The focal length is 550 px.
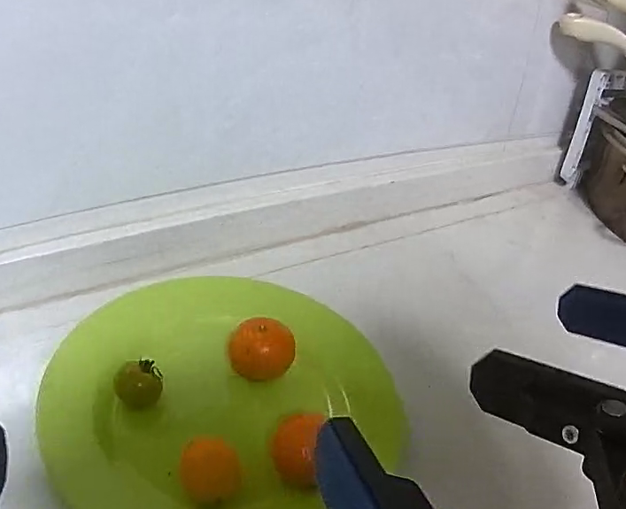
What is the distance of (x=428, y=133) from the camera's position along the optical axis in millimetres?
531

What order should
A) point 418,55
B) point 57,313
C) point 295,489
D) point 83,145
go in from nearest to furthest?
point 295,489, point 83,145, point 57,313, point 418,55

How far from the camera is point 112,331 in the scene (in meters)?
0.34

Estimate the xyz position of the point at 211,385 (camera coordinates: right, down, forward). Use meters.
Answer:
(-0.063, 0.084, 0.336)

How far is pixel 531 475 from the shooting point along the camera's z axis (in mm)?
327

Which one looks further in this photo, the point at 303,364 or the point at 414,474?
the point at 303,364

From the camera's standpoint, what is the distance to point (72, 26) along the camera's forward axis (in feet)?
0.94

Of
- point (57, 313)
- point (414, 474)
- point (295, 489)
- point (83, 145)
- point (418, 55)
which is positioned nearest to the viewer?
point (295, 489)

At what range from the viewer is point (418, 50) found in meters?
0.46

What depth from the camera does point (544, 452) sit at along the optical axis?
1.132 ft

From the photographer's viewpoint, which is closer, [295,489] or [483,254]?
[295,489]

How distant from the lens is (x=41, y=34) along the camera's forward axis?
279mm

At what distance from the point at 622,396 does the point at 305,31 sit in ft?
1.13

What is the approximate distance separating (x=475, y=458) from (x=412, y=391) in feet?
0.22

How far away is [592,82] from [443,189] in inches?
10.65

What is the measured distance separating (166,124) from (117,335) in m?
0.15

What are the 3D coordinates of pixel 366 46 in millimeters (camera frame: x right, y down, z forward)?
(51, -169, 426)

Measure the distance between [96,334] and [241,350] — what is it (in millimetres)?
97

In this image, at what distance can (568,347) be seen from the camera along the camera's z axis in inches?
17.27

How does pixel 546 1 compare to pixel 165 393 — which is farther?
pixel 546 1

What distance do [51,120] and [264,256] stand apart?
21.2 cm

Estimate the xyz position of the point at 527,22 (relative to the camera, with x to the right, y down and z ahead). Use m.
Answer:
(0.247, -0.245, 0.524)

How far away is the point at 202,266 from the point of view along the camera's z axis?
0.44m
